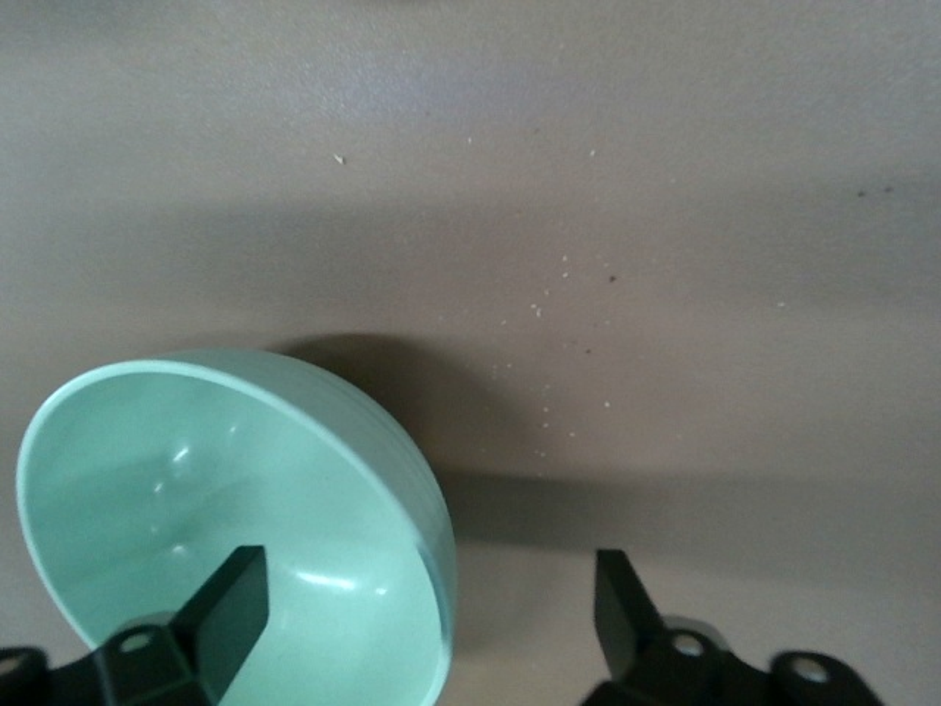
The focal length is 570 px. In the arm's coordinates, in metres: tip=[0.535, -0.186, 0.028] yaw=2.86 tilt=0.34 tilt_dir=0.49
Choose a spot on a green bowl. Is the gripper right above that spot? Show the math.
Green bowl: pixel (222, 502)
Going straight down, the gripper lands at: (466, 496)
Offset right in the picture ≈ -0.093 m
Offset up in the picture ≈ -0.013 m
Picture right, in the arm's axes = (cos(yaw), sin(yaw)) = (cos(2.86), sin(2.86)) = (-0.961, 0.278)
Picture up, in the arm's axes = (-sin(yaw), cos(yaw)) = (-0.278, -0.961)
Move = offset right × picture right + offset up × picture up = -0.093 × (-0.961, 0.278) + (-0.013) × (-0.278, -0.961) = (0.093, -0.013) m
New position = tip + move = (0.535, -0.186) + (0.093, -0.013) = (0.628, -0.199) m
Length of the move = √(0.093² + (-0.013)²) = 0.094 m
Lined up (within 0.02 m)? 0.094 ≥ 0.02, so no
